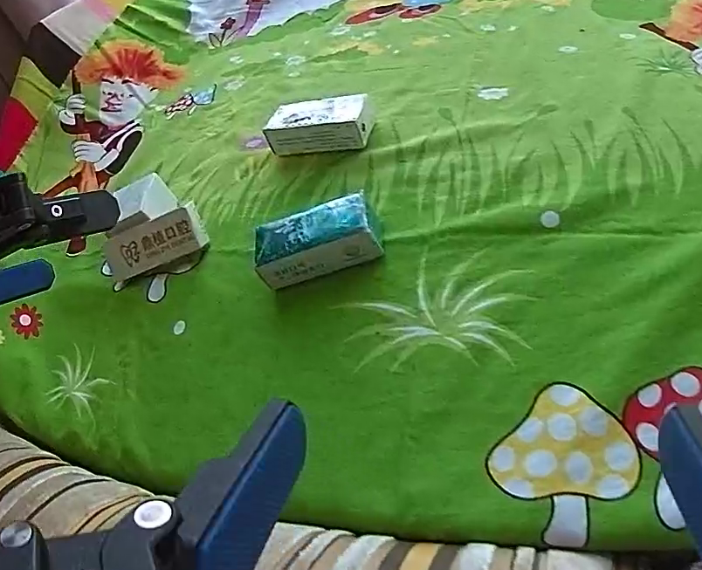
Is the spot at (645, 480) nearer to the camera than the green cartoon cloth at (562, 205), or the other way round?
The spot at (645, 480)
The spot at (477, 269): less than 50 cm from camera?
Yes
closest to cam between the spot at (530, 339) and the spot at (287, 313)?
The spot at (530, 339)
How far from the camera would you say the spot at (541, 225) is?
27.1 cm
